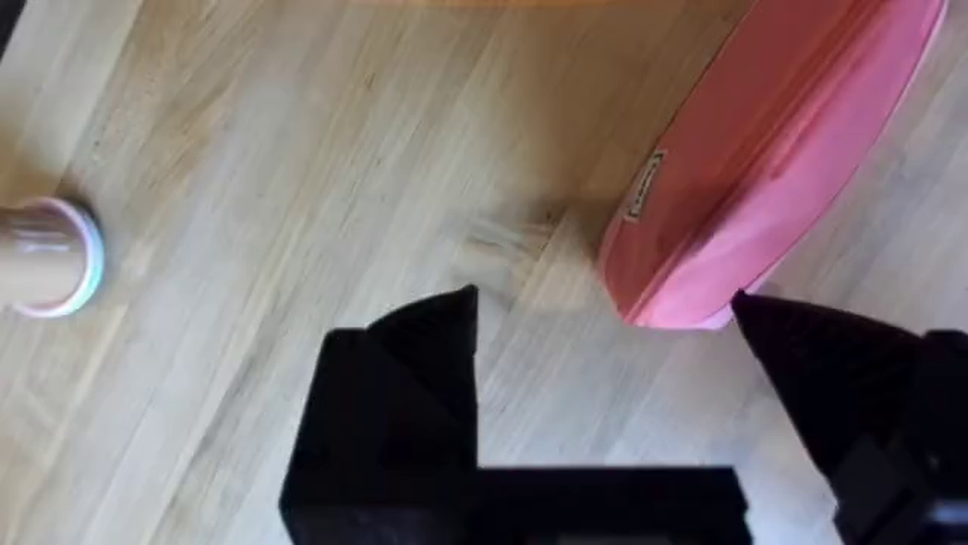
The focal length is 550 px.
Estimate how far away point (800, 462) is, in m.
0.30
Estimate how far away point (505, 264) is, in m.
0.33
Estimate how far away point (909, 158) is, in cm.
29.2
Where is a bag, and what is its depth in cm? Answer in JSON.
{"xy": [772, 135], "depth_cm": 22.1}
